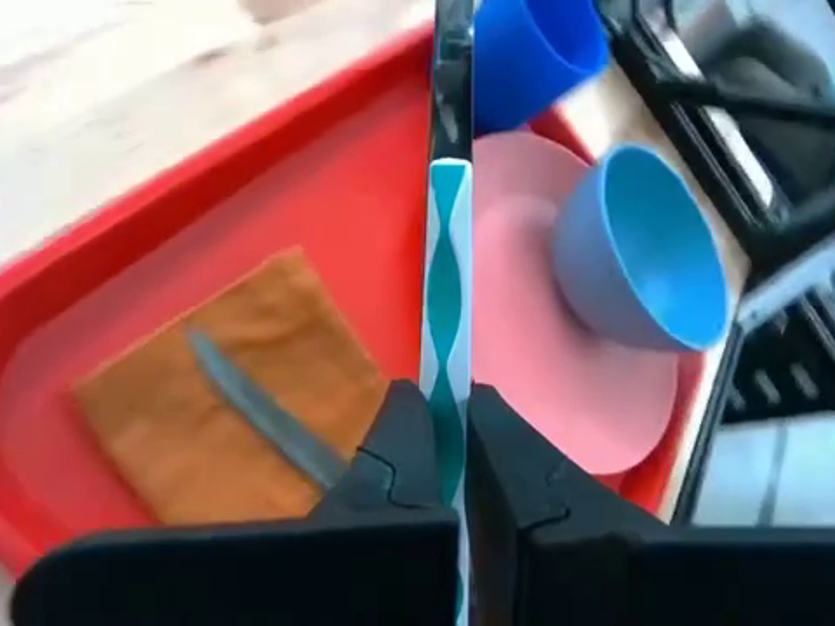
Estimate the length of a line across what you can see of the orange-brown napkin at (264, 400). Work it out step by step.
True size ≈ 12.1 cm
Opposite edges: (133, 486), (356, 341)
Apparent size = √((356 − 133)² + (486 − 341)²) = 266 px
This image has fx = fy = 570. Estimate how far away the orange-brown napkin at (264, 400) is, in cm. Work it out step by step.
Distance from the camera = focal length × true size ÷ apparent size = 570 × 12.1 ÷ 266 = 25.9 cm
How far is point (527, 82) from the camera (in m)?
0.354
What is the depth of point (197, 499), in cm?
23.7
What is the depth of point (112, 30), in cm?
28.0
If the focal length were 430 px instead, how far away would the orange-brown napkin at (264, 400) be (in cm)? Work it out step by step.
Distance from the camera = focal length × true size ÷ apparent size = 430 × 12.1 ÷ 266 = 19.6 cm
